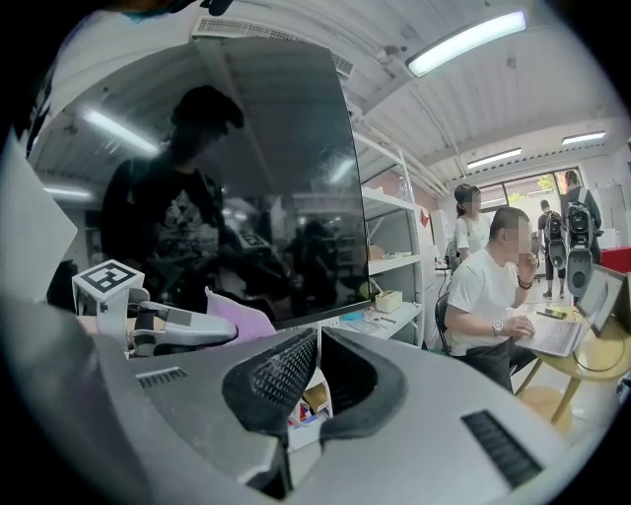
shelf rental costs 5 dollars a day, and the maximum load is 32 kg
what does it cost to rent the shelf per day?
5 dollars
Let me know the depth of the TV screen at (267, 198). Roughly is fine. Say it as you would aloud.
Twenty centimetres.
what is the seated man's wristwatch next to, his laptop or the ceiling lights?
the wristwatch is next to his laptop.
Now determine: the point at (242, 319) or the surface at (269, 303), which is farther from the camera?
The surface at (269, 303).
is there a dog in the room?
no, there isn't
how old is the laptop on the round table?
can't tell from the photo
